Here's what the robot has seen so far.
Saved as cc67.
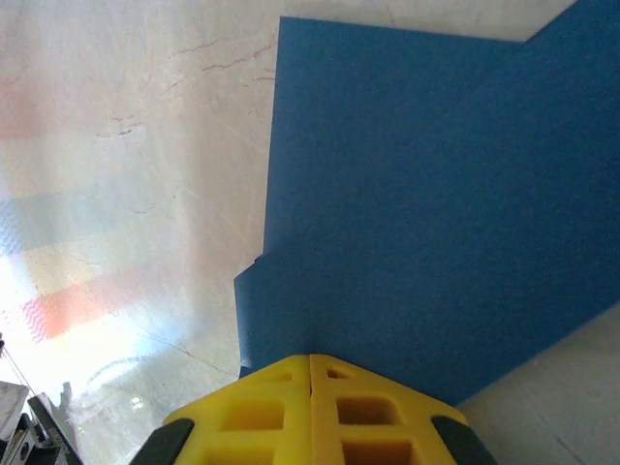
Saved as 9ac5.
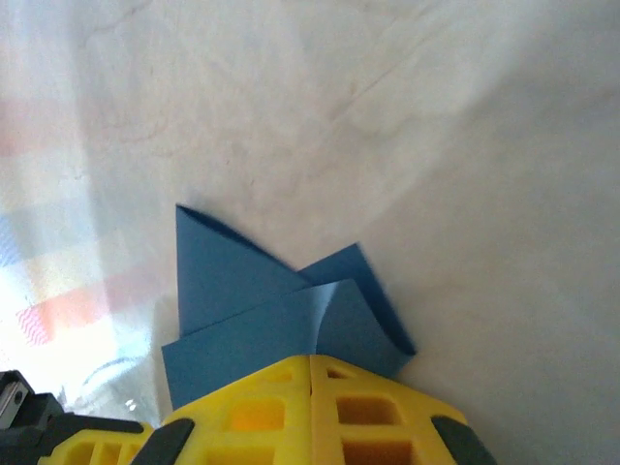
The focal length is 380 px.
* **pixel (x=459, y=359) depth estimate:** 7 cm
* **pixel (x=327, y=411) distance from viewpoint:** 7 cm
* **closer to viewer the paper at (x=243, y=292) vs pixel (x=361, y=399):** pixel (x=361, y=399)
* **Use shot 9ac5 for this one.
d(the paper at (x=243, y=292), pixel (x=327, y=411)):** 4 cm
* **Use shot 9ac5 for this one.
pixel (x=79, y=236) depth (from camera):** 18 cm
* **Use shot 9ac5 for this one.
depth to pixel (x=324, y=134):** 7 cm
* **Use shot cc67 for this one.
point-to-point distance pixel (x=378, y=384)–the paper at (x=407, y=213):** 3 cm
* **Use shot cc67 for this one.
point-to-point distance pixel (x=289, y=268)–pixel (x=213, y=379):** 7 cm
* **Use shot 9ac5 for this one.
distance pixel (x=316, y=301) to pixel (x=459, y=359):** 3 cm
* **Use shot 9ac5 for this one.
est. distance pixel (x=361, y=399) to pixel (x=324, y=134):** 5 cm
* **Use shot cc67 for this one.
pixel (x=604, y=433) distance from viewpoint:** 5 cm
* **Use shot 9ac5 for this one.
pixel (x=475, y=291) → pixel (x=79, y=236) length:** 18 cm
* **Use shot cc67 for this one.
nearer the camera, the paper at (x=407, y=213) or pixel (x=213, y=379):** the paper at (x=407, y=213)
